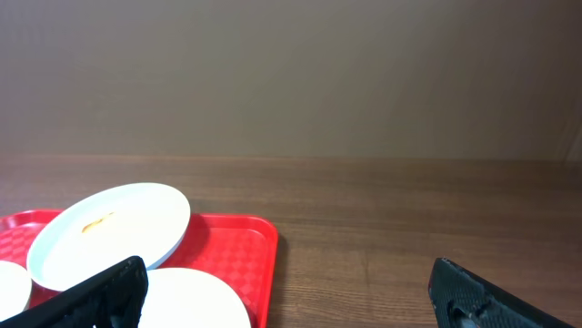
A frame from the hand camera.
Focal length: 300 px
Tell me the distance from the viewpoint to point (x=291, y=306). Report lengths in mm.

295 mm.

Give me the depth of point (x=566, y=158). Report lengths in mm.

582 mm.

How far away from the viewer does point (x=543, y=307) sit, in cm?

29.0 cm.

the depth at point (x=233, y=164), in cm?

60.2 cm.

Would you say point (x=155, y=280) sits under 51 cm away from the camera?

Yes.

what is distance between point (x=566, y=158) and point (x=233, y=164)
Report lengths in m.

0.667 m.

